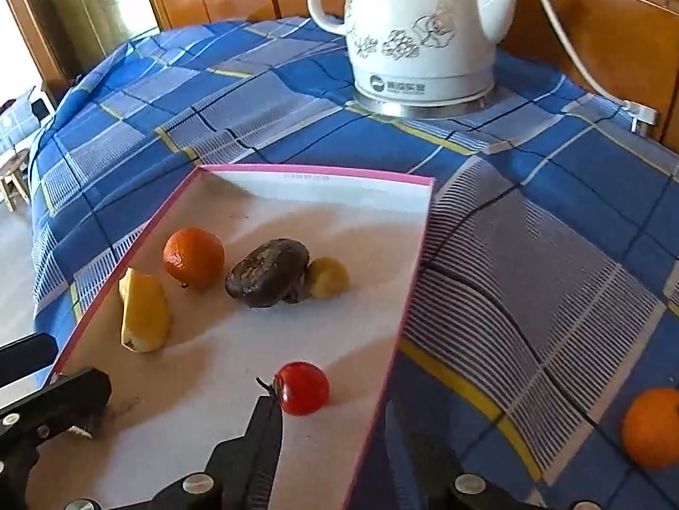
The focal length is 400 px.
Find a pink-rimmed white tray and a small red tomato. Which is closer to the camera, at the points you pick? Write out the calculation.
Pink-rimmed white tray: at (187, 397), depth ≈ 20.8 cm
Small red tomato: at (300, 385), depth ≈ 17.8 cm
Depths: 17.8 < 20.8
Closer: small red tomato
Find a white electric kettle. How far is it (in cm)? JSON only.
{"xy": [423, 28], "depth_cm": 27.6}
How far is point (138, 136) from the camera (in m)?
0.45
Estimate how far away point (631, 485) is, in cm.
14.4
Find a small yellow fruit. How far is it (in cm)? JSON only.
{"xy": [147, 314], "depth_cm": 21.8}
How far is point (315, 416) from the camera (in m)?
0.19
